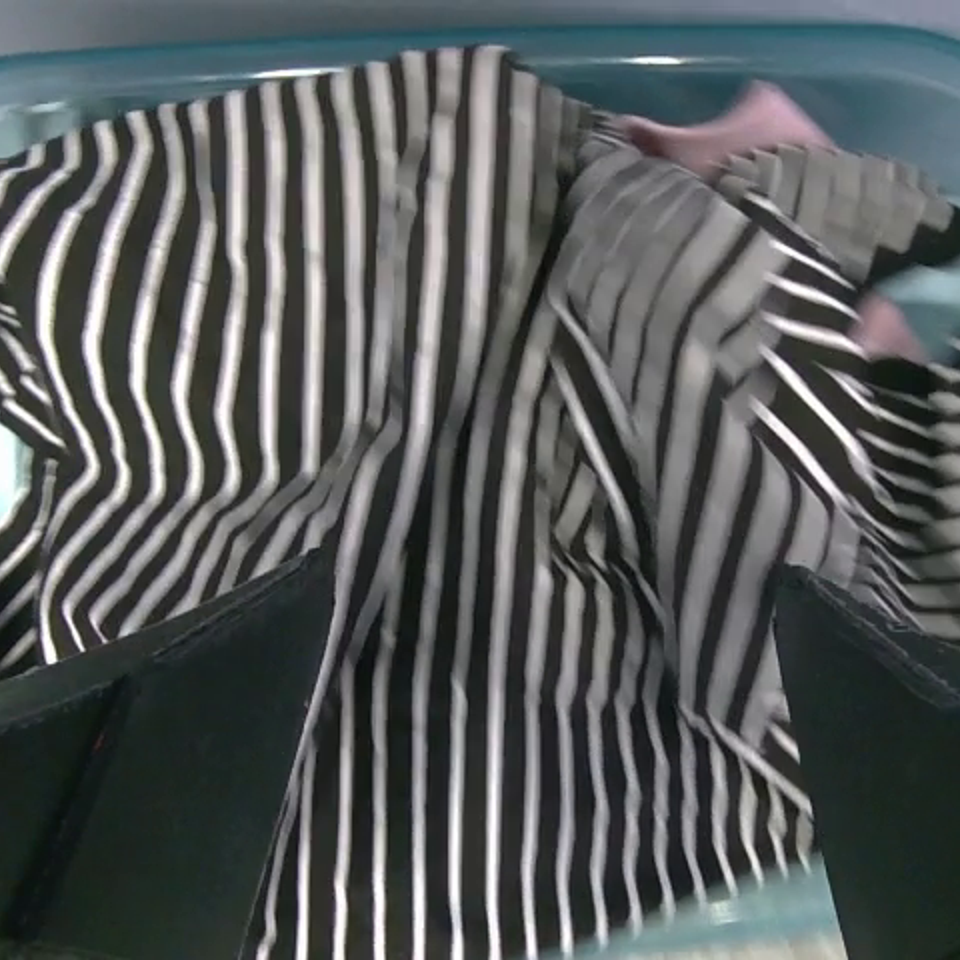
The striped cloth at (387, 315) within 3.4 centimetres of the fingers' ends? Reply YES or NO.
NO.
